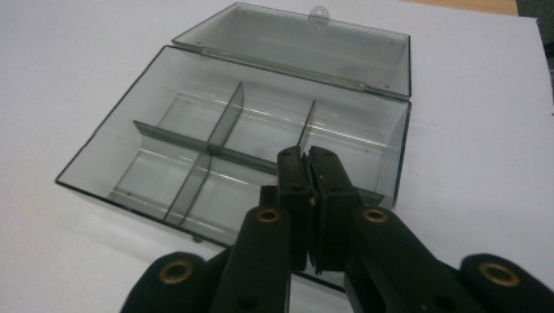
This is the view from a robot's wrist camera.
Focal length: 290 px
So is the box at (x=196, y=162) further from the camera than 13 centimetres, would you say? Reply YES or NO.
YES
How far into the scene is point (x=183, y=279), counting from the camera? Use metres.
Point (x=183, y=279) sits about 0.056 metres away.
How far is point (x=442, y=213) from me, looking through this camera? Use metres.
I'd estimate 0.190 metres.
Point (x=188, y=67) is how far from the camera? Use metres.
Somewhere near 0.227 metres.
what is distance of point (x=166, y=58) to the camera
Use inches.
The camera is 8.6 inches from point (x=166, y=58).
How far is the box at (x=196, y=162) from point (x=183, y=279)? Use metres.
They're about 0.135 metres apart.
